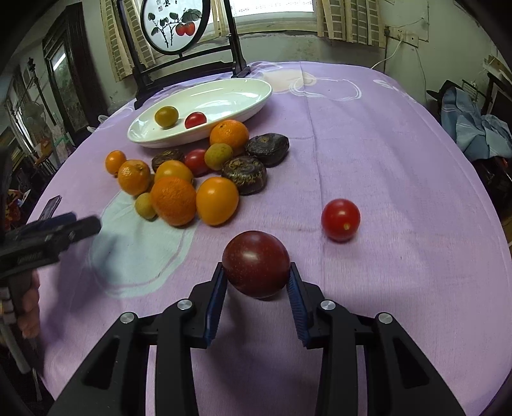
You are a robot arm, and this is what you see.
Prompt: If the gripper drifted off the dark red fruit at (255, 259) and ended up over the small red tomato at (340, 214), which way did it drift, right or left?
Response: right

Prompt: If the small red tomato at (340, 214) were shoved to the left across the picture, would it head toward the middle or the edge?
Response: the middle

